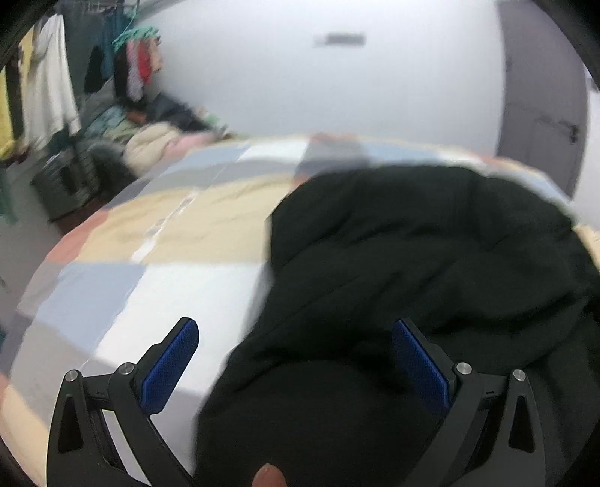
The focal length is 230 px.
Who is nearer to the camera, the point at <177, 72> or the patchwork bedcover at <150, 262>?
the patchwork bedcover at <150, 262>
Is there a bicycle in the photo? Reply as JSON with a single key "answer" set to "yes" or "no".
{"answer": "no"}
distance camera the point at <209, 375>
about 6.7 inches
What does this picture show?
A gripper with blue pads is held in front of a piece of black fabric lying on a bed with a multicoloured checked cover.
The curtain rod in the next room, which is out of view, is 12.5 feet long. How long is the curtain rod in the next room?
The curtain rod is 12.5 feet long.
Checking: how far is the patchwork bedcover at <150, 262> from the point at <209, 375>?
about 7.8 inches
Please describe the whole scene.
A bed with a cover of blue, white, grey, beige and orange blocks fills much of the view, and a large piece of black fabric lies on it in front of a two-fingered gripper. Clothes hang and sit in a pile at the back left. Behind the bed are a pale wall and a grey door on the right.
